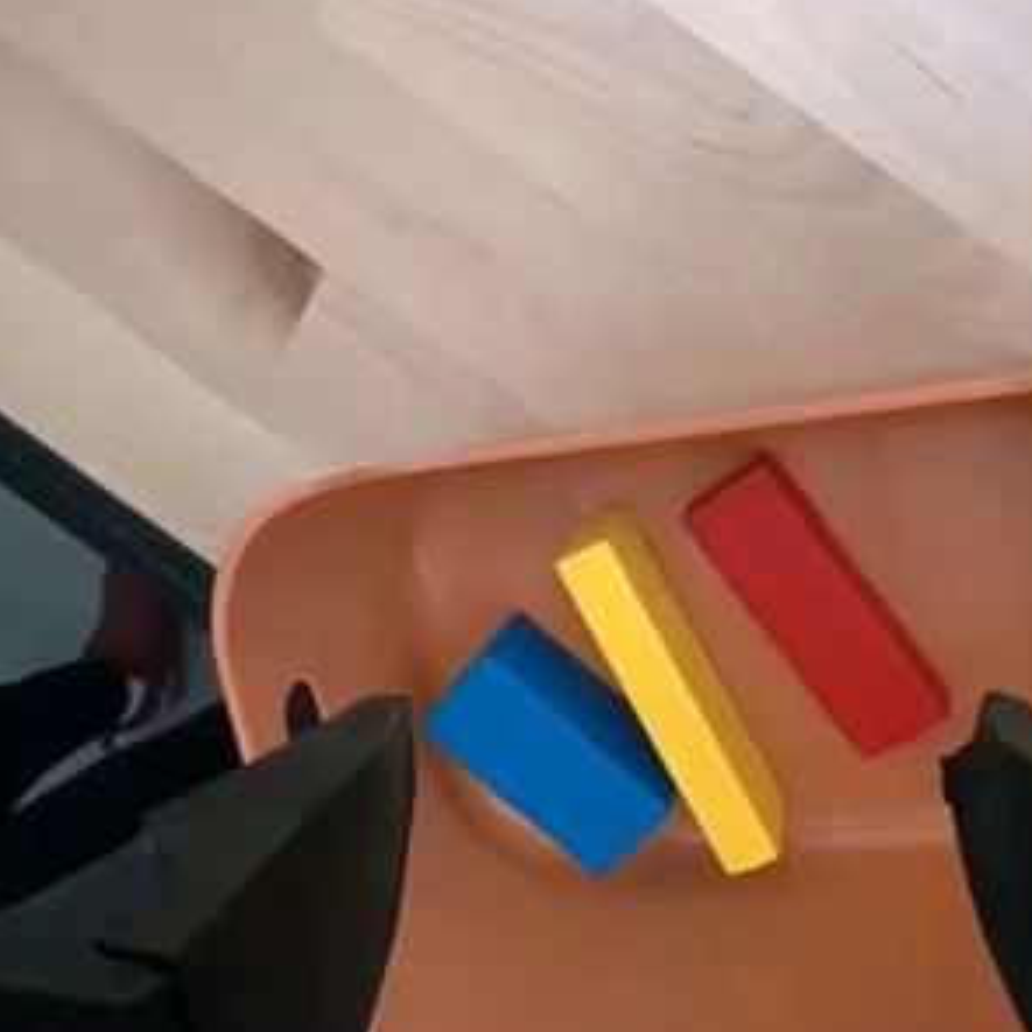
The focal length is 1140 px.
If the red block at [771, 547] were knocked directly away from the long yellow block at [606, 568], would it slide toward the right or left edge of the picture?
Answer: right
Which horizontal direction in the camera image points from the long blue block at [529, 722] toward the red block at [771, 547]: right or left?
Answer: right
